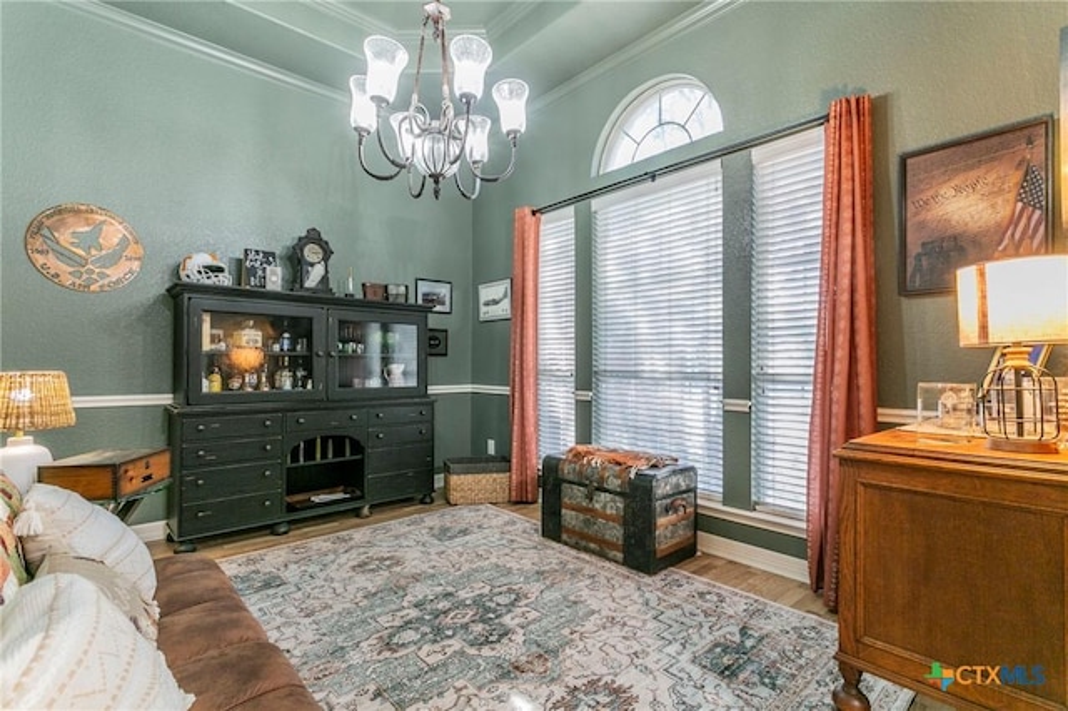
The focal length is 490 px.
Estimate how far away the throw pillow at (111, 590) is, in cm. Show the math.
Endpoints: (42, 557), (158, 619)
Actual size ≈ 34.7 cm
Apparent size = √((158 - 42)² + (619 - 557)²) = 132 px
Distance = focal length × actual size / apparent size = 490 × 34.7 / 132 = 128.8 cm
